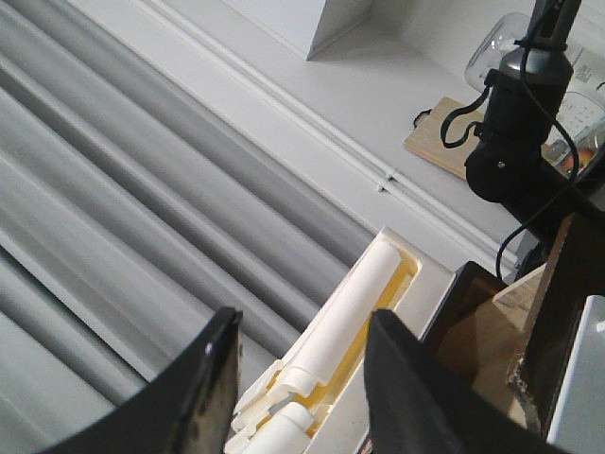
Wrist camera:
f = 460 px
Compared with the spot at [442, 201], is the spot at [435, 24] farther from the camera? yes
From the camera, how far is the spot at [66, 119]? 40.1 inches
What is the depth value of the spot at [480, 179]? 16.8 inches
Which is the closer of the two, the spot at [307, 426] or the spot at [279, 217]? the spot at [307, 426]
68 inches: is the spot at [331, 167] farther than that from the camera? no
Measure how far the spot at [66, 119] and the spot at [442, 201] are from each other. 34.8 inches
